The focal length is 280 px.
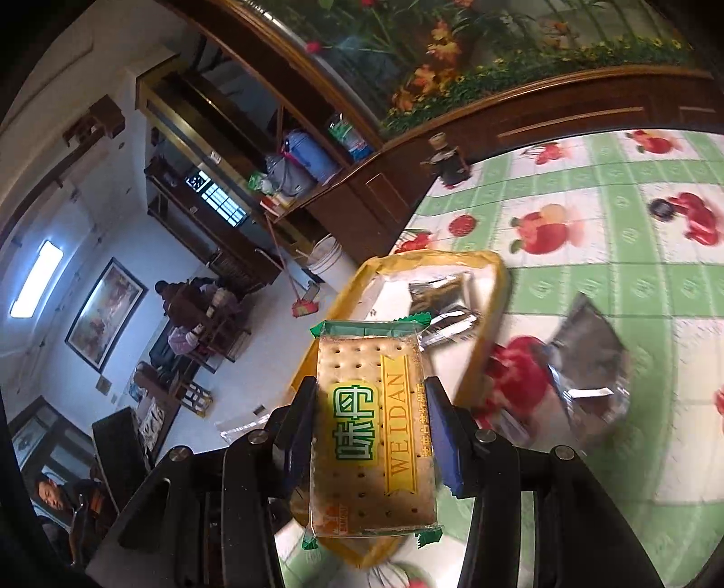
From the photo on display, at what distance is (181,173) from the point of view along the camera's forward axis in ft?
9.402

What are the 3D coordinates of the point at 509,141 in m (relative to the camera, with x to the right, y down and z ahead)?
(0.562, -0.685, 0.864)

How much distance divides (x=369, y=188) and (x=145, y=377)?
424.1cm

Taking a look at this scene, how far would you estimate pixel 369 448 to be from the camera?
0.312 feet

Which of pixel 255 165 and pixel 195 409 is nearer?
pixel 255 165

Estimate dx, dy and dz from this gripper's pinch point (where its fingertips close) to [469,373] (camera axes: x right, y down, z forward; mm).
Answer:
(72, 9, 64)

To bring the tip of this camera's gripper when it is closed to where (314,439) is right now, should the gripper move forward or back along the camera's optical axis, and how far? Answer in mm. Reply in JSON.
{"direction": "back", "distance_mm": 32}

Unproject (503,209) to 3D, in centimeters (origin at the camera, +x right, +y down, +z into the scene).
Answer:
(18.0, -13.7, 32.7)

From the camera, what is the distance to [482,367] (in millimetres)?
209

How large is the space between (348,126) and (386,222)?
56.6cm

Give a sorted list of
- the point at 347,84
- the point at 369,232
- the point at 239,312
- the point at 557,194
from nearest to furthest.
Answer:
the point at 557,194 < the point at 347,84 < the point at 369,232 < the point at 239,312

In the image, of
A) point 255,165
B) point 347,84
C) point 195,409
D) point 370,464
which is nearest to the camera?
point 370,464

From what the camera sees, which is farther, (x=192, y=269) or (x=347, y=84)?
(x=192, y=269)

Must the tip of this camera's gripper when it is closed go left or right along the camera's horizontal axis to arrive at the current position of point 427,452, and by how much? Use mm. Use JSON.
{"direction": "right", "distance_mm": 20}

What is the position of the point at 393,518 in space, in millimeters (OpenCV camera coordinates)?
(9, 72, 78)

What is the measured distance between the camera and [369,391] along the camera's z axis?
10.9 centimetres

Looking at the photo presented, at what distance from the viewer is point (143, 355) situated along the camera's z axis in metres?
3.581

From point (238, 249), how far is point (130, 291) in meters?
2.336

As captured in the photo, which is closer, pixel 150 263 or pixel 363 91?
pixel 363 91

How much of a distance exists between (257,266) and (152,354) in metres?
2.515

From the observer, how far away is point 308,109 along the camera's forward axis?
1.181 meters

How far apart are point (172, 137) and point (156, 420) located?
386.2 centimetres

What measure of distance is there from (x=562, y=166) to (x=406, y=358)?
1.286 feet

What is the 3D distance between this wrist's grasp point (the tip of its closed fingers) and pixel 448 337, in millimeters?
122

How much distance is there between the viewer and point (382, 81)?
0.948 m

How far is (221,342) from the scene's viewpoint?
300.7cm

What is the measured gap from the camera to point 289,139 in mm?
1348
